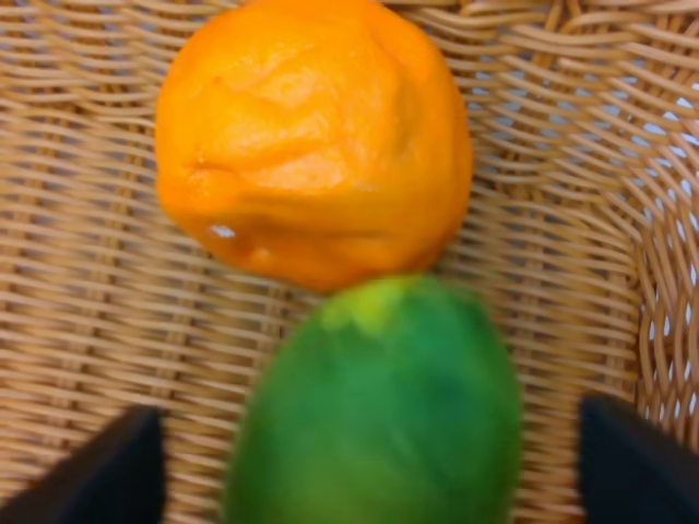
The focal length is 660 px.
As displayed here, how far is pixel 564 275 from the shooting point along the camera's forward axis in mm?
221

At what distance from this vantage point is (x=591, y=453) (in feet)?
0.371

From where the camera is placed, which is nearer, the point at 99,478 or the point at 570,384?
the point at 99,478

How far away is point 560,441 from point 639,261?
0.212ft

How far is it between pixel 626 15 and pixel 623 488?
0.431 feet

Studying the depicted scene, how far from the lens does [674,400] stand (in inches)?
7.88

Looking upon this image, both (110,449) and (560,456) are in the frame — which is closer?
(110,449)

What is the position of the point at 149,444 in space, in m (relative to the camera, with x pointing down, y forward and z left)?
(0.030, 0.111, 0.034)

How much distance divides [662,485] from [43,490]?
8.3 centimetres

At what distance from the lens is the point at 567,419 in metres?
0.210

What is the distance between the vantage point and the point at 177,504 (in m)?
0.196

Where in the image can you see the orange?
(311, 135)

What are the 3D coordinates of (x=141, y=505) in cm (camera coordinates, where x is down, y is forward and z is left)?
(3.9, 10.8, 3.4)

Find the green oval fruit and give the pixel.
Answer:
[377, 405]

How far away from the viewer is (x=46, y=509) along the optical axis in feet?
0.277

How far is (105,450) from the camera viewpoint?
0.099m

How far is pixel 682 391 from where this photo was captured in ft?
0.650
